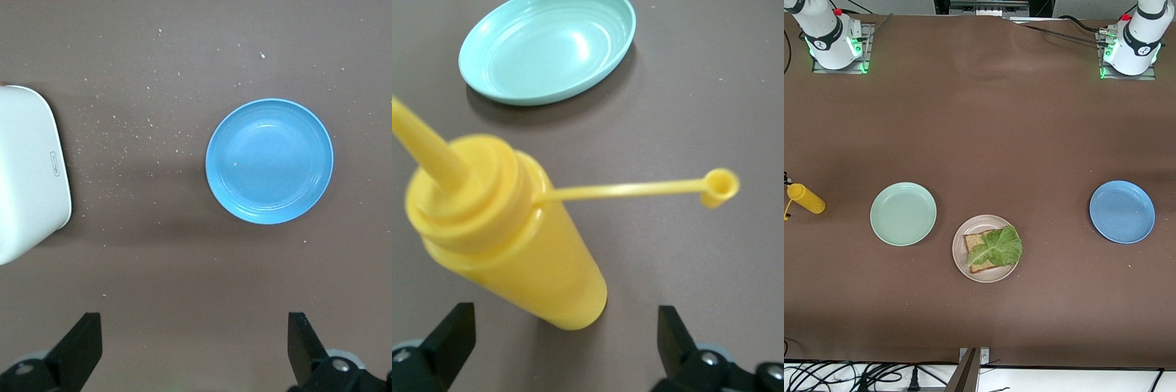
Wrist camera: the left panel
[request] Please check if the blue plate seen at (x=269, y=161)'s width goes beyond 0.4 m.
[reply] no
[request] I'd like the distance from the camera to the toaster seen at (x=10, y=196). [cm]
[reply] approx. 37.5 cm
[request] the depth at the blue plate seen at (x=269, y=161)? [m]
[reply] approx. 0.506 m
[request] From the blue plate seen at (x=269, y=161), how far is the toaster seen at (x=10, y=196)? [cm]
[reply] approx. 36.1 cm
